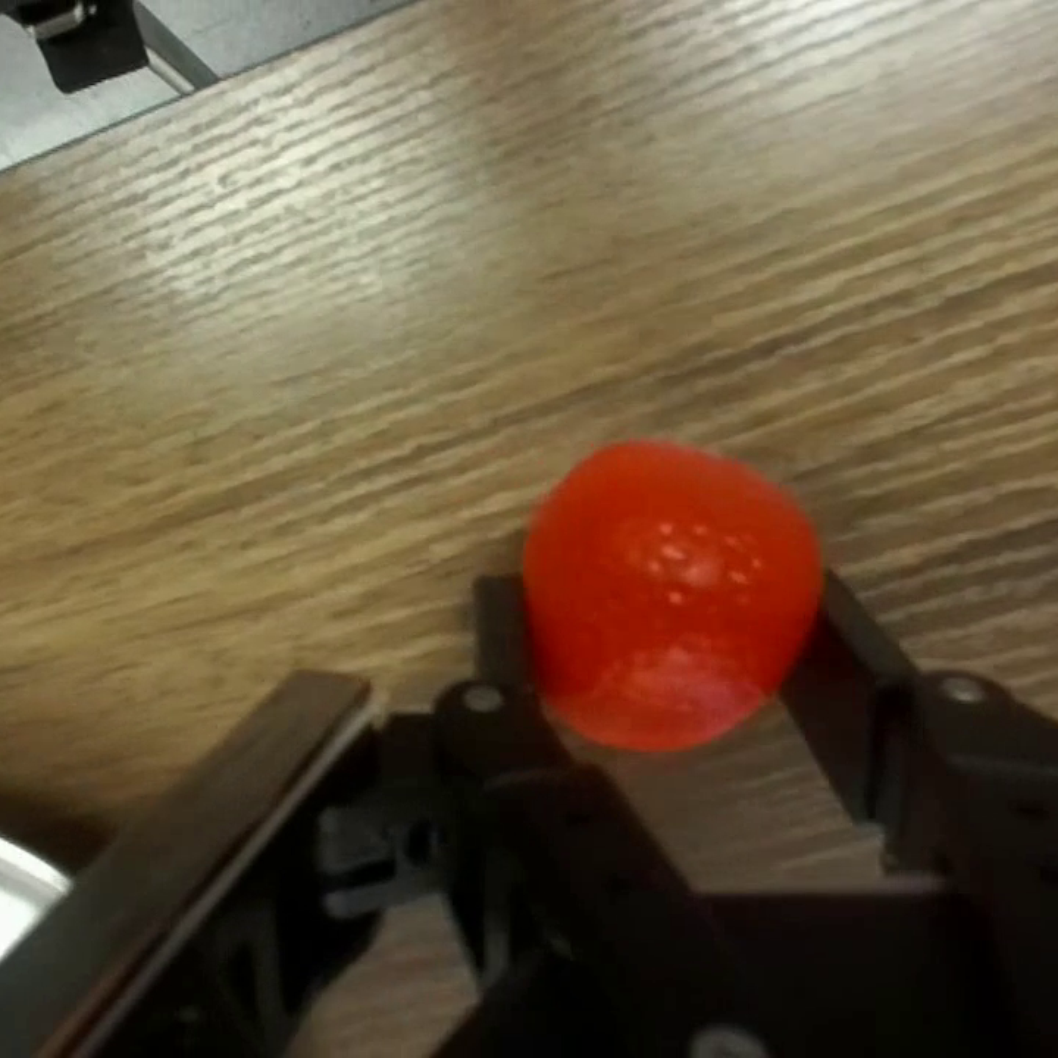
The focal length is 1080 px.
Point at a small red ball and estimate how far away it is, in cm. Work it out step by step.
Pixel: (672, 595)
Edge pixels: (673, 444), (673, 750)
Size in the image = 750 − 444 = 306 px
Actual size ≈ 4.4 cm
Depth = focal length × actual size ÷ size in the image = 1080 × 4.4 ÷ 306 = 15.5 cm
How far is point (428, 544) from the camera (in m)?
0.184
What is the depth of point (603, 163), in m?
0.173
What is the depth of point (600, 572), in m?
0.147
